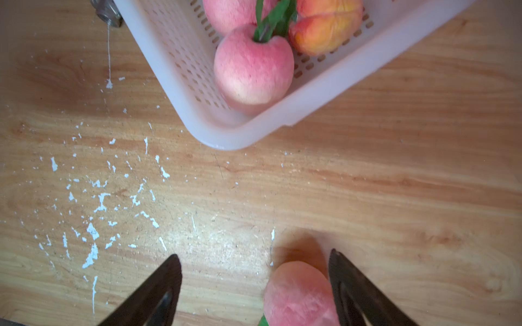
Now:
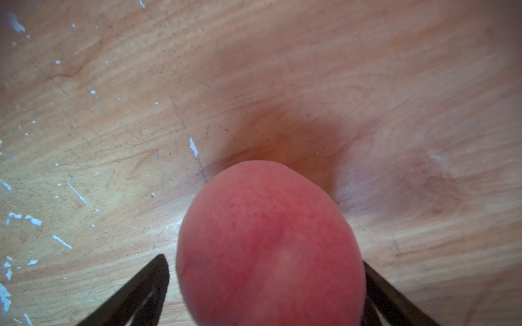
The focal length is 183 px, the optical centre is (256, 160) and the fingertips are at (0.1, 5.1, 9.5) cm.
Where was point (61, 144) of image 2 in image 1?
[202, 195]
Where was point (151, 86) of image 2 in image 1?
[267, 197]
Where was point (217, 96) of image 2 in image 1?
[296, 218]
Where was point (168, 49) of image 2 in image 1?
[284, 187]
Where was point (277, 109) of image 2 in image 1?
[322, 239]
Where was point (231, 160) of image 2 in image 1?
[289, 250]
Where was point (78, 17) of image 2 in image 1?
[250, 153]
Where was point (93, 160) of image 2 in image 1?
[215, 212]
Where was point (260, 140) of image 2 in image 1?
[307, 248]
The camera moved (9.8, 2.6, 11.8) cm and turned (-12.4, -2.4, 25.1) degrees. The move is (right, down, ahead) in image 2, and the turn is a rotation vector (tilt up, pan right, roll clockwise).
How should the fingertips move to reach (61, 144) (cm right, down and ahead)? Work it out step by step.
Match in image 1: (202, 195)
Lens distortion: small
Corrected for the turn = (202, 195) rotated by (12.4, 2.4, -25.1) degrees = (222, 173)
Parallax in x = 222 - 61 = 161 px
Pixels from centre = 222 - 256 = -34 px
Depth = (focal length * move right - pixels from centre * move ahead) / parallax = (183 * 9.8 - (-34) * 11.8) / 161 = (1793.4 - (-401.2)) / 161 = 2194.6 / 161 = 13.6 cm
Right of the camera ~ -14.6 cm
Down from the camera ~ -1.0 cm
From the fingertips = (right, down, depth) - fingertips = (-14.6, -1.0, 13.6) - (0.1, 5.1, 9.5) = (-14.7, -6.1, 4.1) cm
Between the fingers? no
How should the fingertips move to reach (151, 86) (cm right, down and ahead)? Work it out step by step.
Match in image 1: (267, 197)
Lens distortion: small
Corrected for the turn = (267, 197) rotated by (12.4, 2.4, -25.1) degrees = (280, 149)
Parallax in x = 280 - 151 = 129 px
Pixels from centre = 280 - 256 = 24 px
Depth = (focal length * move right - pixels from centre * move ahead) / parallax = (183 * 9.8 - 24 * 11.8) / 129 = (1793.4 - 283.2) / 129 = 1510.2 / 129 = 11.7 cm
Right of the camera ~ -6.7 cm
Down from the camera ~ -4.4 cm
From the fingertips = (right, down, depth) - fingertips = (-6.7, -4.4, 11.7) - (0.1, 5.1, 9.5) = (-6.8, -9.5, 2.2) cm
Between the fingers? no
